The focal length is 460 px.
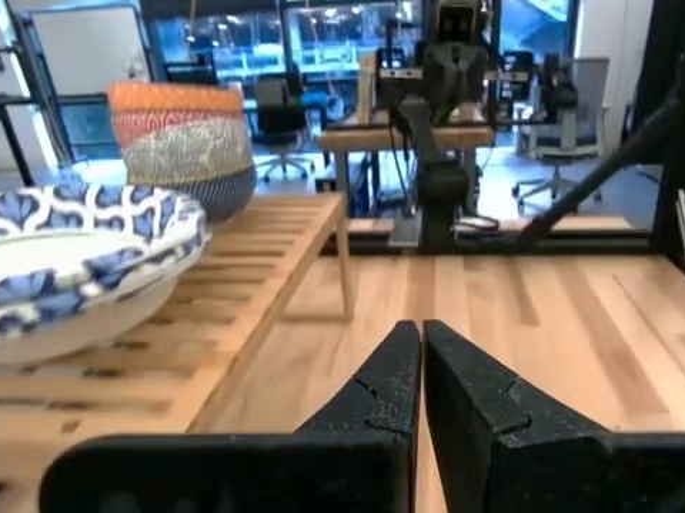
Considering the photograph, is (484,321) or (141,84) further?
(484,321)

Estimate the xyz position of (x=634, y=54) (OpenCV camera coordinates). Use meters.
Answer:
(2.645, -1.833, 3.983)

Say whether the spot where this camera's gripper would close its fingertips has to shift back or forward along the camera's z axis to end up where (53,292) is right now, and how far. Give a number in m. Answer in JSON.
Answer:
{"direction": "forward", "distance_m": 0.126}

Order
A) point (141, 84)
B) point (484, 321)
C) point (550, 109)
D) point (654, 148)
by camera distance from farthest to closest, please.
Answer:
point (550, 109) > point (654, 148) > point (484, 321) > point (141, 84)

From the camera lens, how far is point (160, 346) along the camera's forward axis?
287 mm

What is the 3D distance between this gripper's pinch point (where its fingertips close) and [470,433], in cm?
4.1

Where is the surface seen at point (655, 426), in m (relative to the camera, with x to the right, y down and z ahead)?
(0.295, 0.161, 0.409)

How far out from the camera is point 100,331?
0.272m

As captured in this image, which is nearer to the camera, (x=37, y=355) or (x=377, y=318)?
(x=37, y=355)

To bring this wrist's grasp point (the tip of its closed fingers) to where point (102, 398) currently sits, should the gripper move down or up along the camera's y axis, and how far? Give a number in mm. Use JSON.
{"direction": "down", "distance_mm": 53}

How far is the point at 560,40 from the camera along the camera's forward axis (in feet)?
13.863

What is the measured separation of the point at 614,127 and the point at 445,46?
178.13 inches

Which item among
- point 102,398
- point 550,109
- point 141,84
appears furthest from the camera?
point 550,109

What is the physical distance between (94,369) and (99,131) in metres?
5.432

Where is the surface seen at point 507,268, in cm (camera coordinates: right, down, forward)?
(27.4, 2.0, 74.9)

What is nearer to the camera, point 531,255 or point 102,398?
point 102,398

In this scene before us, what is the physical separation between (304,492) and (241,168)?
1.468ft

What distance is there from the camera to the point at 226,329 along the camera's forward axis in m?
0.298

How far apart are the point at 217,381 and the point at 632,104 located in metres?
4.882

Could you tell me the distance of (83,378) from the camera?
10.32 inches

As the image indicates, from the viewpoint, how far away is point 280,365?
560 millimetres

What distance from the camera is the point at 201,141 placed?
42.3cm

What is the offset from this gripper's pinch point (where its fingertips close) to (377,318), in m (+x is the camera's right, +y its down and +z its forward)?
(0.031, 0.066, 0.531)

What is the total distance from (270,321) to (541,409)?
0.276 m

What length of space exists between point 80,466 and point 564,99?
2.424m

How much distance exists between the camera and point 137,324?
0.309 m

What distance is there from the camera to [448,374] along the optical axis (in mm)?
78
